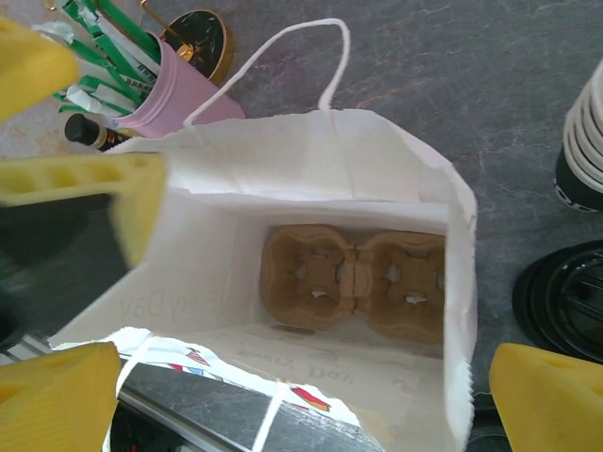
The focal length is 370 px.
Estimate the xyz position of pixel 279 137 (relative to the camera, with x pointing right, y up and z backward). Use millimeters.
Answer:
(-13, 43, -184)

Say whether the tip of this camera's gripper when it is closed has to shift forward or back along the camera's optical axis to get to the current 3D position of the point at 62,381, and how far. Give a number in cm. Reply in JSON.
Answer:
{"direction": "back", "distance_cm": 2.1}

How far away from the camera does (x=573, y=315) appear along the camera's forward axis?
26.9 cm

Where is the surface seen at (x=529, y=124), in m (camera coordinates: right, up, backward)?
(0.229, 0.100, -0.372)

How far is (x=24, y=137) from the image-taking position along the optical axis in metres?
0.603

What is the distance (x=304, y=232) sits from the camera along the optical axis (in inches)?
15.80

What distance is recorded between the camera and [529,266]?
32.6cm

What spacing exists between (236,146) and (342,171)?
0.192ft

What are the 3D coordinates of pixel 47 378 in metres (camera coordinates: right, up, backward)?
(-0.050, -0.030, -0.071)

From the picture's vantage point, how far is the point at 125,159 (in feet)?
0.410

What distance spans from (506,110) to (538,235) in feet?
0.444

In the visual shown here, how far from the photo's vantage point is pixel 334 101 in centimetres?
46.9

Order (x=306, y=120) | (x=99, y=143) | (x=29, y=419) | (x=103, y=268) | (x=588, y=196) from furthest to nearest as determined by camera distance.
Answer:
(x=99, y=143)
(x=588, y=196)
(x=306, y=120)
(x=103, y=268)
(x=29, y=419)

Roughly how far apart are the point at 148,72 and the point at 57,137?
36.5 centimetres

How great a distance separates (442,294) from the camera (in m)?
0.370

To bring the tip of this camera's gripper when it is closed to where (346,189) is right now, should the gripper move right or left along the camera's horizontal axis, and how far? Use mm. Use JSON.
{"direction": "right", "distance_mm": 22}

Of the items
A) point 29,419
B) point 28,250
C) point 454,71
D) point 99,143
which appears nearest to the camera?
point 29,419

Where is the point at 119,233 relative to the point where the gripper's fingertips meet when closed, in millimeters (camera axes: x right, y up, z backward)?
(-59, 32, -23)

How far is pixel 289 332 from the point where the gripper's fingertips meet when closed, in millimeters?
294

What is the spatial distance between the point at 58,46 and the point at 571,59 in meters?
0.440

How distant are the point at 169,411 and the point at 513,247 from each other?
0.457m

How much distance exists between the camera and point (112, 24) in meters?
0.359

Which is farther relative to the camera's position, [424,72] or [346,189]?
[424,72]

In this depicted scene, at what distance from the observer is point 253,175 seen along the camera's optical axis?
0.707 feet

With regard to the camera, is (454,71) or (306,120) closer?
(306,120)

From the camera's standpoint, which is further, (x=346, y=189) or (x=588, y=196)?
(x=588, y=196)

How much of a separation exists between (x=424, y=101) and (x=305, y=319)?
28.0 centimetres
